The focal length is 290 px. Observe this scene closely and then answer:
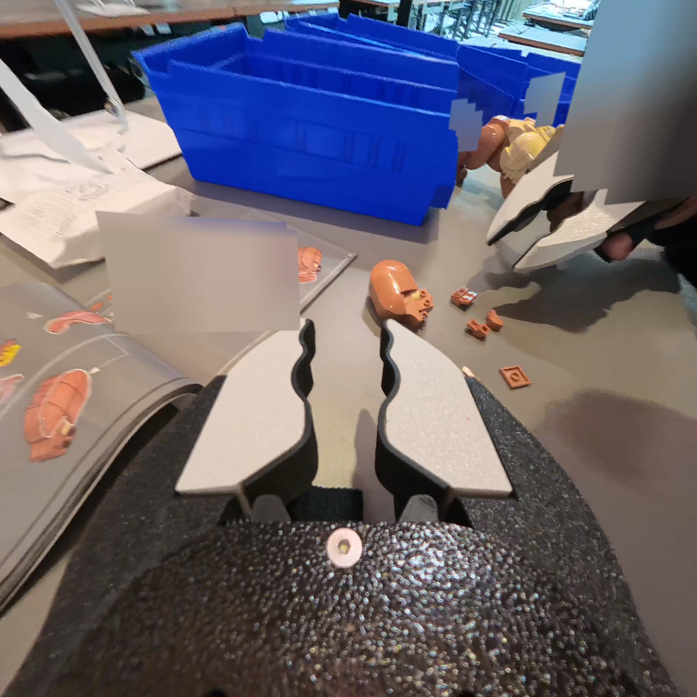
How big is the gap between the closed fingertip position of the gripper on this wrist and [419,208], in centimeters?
22.0

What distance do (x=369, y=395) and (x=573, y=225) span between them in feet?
0.61

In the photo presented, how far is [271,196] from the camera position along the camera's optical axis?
1.083 feet

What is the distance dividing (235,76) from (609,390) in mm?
383

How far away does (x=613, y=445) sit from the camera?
0.618 ft

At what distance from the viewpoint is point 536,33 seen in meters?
2.68

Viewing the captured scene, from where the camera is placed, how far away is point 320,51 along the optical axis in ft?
1.22

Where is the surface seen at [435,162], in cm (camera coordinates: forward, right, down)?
(26.1, 7.7, -16.6)

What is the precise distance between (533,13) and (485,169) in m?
4.53

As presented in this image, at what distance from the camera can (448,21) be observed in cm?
445.7

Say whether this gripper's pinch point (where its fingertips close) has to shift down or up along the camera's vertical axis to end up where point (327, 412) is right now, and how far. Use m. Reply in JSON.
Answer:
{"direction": "down", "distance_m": 0.051}

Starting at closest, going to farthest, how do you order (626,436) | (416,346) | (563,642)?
(563,642), (416,346), (626,436)

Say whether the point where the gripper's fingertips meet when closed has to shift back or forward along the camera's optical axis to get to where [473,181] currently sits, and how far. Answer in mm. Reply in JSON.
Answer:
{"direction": "forward", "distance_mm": 261}

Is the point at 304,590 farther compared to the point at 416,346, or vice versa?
the point at 416,346

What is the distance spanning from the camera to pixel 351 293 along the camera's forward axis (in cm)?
25.0

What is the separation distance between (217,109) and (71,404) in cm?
27.6

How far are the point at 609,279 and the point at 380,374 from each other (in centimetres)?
27.4

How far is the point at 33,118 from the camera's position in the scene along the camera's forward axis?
0.855ft

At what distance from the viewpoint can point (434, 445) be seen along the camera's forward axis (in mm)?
71

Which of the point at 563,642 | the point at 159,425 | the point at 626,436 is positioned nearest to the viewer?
the point at 563,642

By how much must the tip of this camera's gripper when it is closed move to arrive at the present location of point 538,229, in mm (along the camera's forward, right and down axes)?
(200, 223, -128)

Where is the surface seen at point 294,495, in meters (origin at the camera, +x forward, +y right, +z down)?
(0.075, -0.014, 0.038)

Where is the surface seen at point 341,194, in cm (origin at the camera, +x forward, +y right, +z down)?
(30.8, -0.7, -16.3)

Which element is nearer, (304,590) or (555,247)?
(304,590)

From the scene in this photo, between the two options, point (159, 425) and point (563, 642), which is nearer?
point (563, 642)

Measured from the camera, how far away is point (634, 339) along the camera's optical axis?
0.816ft

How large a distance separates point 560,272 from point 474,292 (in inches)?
4.25
